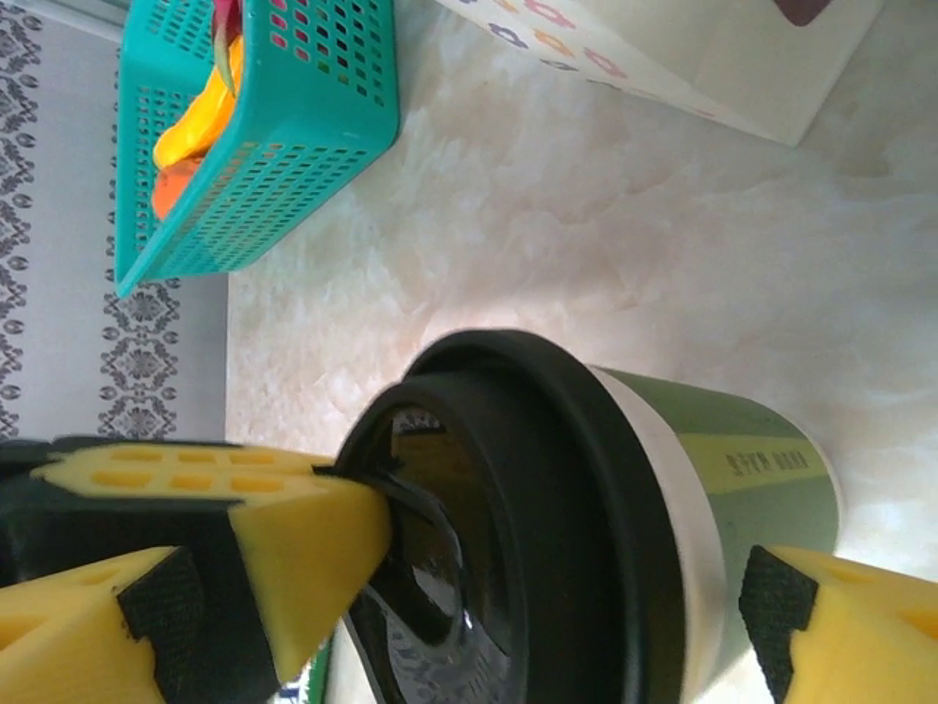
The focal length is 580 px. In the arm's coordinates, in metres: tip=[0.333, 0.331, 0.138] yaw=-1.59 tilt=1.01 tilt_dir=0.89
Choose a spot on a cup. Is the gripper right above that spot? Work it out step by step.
Cup: pixel (733, 470)
Spot straight below the gripper: (476, 575)
Offset right in the picture ≈ 0.016 m
Offset up in the picture ≈ 0.014 m
Picture right, in the arm's axes = (cos(yaw), sin(yaw)) = (cos(-1.59), sin(-1.59)) = (-0.019, -1.000)
Picture up, in the arm's axes = (-sin(yaw), cos(yaw)) = (1.000, -0.019)
Move = offset right · picture right + offset up · picture up = 0.016 · (-0.019, -1.000) + 0.014 · (1.000, -0.019) = (0.014, -0.016) m
New position = tip + move = (0.333, 0.331) + (0.014, -0.016) = (0.347, 0.315) m
Distance to move = √(0.014² + (-0.016)²) = 0.021 m
Lined up (within 0.02 m)? 0.021 ≥ 0.02, so no
